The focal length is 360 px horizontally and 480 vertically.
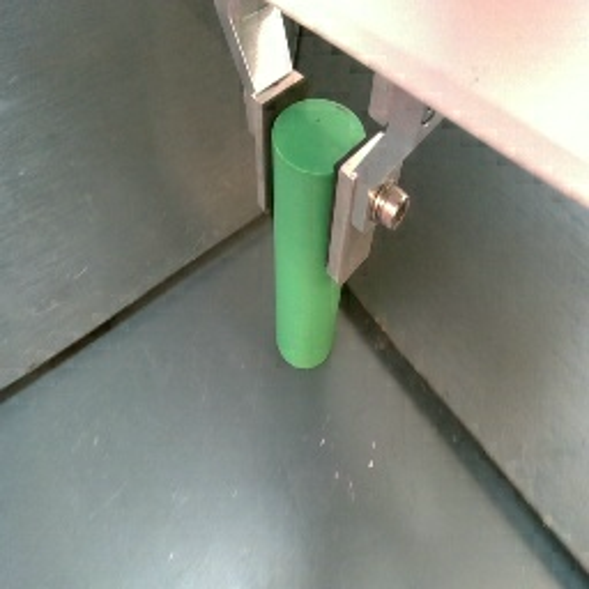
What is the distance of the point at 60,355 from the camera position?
20.0 centimetres

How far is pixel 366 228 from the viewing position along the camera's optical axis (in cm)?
11.9

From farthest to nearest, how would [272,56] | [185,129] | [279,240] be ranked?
[185,129]
[279,240]
[272,56]

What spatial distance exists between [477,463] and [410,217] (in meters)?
0.097

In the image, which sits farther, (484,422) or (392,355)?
(392,355)

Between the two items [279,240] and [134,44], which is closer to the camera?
[279,240]

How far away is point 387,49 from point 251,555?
0.151 meters

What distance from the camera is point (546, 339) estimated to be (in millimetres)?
154

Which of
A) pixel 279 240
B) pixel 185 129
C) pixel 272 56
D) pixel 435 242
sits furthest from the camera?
pixel 185 129

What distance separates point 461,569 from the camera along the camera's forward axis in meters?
0.153

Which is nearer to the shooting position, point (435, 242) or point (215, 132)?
point (435, 242)

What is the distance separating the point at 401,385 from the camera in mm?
192

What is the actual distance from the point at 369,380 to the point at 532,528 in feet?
0.282

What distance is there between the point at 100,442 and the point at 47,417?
32mm

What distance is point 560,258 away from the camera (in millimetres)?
153

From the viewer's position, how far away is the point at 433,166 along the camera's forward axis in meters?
0.185

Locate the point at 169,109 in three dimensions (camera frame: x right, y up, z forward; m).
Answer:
(-0.069, 0.082, 0.208)

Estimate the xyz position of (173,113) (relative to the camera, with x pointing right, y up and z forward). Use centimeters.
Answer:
(-6.6, 8.0, 20.9)

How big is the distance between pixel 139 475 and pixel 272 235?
0.436 feet

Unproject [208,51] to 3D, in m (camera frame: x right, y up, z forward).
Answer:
(-0.048, 0.111, 0.215)

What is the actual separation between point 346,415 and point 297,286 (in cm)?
6.0

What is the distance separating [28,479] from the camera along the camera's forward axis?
16.9 cm

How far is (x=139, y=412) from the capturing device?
18.5cm
